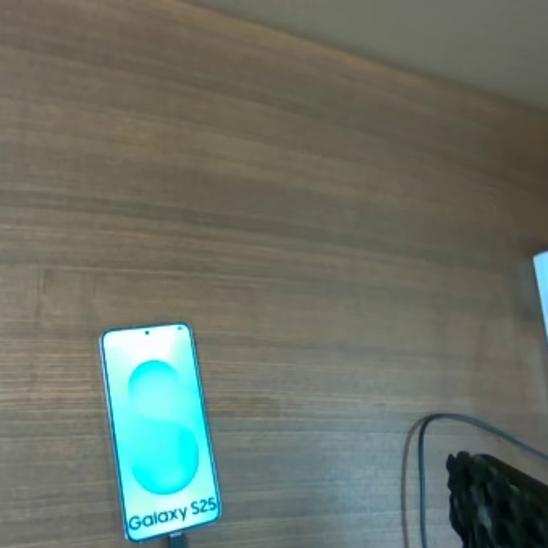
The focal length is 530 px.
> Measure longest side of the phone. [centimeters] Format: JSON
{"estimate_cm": 14.4}
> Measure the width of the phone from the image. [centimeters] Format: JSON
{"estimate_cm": 6.8}
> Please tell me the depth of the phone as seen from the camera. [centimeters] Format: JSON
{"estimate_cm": 36.4}
